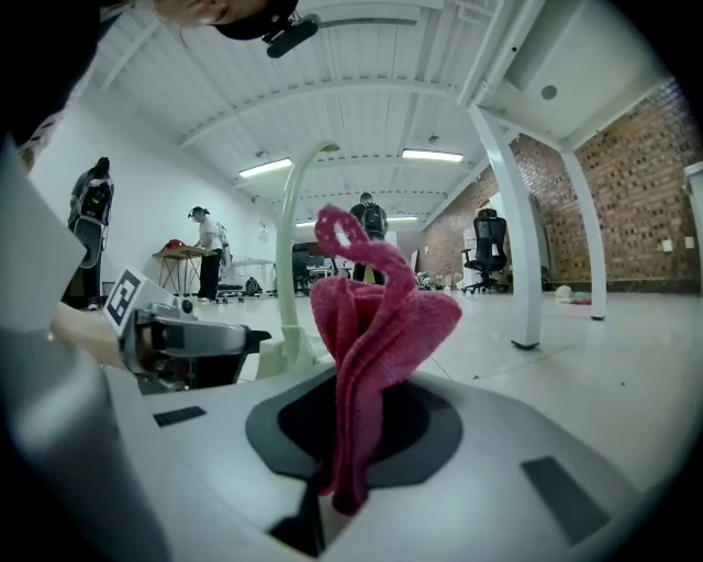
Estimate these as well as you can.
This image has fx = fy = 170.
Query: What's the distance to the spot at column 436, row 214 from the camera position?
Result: Its depth is about 5.10 metres.
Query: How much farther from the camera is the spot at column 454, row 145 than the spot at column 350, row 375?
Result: About 2.40 metres.
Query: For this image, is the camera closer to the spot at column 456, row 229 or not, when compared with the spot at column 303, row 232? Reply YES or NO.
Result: YES.
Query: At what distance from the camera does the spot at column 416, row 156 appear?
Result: It's 2.52 metres away.
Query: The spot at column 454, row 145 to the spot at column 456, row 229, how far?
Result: Straight line: 2.16 metres.
